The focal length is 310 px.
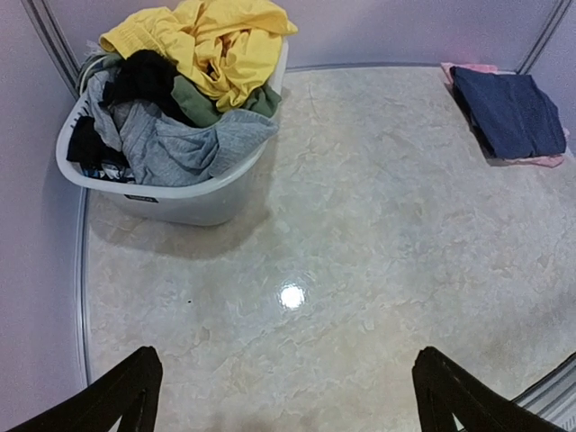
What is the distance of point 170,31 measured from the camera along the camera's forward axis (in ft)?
1.023

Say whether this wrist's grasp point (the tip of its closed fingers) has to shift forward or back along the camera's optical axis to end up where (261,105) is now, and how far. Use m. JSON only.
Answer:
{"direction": "forward", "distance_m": 0.235}

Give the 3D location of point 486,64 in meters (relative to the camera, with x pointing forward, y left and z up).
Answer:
(0.679, -0.575, 0.422)

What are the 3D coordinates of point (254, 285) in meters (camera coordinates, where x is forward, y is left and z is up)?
(0.405, 0.043, -0.100)

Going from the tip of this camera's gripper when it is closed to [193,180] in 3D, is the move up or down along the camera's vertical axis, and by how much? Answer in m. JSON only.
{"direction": "up", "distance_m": 0.087}

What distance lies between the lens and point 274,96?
0.336 m

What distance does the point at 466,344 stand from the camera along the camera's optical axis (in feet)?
1.208

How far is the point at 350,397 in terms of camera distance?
341 millimetres

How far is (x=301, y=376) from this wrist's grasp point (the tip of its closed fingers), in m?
0.305

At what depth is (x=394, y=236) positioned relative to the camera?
44.2 centimetres

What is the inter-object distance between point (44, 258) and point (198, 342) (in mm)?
252

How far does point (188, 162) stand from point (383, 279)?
0.301 metres

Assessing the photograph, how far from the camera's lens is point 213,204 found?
364 millimetres

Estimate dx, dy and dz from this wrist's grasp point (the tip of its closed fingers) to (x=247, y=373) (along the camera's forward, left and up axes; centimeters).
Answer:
(26.1, 5.0, -15.3)

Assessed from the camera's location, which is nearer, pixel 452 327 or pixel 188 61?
pixel 188 61

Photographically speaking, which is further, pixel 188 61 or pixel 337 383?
pixel 337 383

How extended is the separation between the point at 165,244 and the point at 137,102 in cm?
20.6

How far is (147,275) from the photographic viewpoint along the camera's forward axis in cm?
40.5

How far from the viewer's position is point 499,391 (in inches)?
13.04

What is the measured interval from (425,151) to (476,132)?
6.33 inches

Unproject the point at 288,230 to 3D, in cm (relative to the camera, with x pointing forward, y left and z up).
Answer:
(44.2, -0.4, -2.8)

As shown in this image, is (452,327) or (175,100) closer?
(175,100)

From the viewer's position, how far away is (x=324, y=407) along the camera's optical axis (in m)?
0.335

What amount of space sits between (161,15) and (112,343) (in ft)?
1.479

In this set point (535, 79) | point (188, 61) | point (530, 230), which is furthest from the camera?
point (535, 79)

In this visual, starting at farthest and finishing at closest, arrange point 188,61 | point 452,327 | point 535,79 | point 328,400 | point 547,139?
point 535,79 > point 547,139 > point 452,327 > point 328,400 > point 188,61

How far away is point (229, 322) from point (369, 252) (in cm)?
21.8
